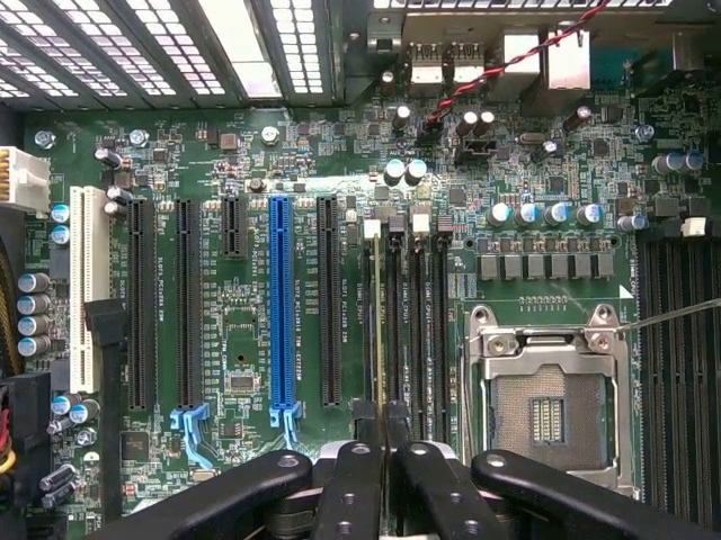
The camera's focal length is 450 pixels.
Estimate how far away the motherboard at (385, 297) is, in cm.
20.2
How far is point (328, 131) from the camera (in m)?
0.200
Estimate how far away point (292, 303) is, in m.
0.194
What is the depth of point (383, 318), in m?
0.196
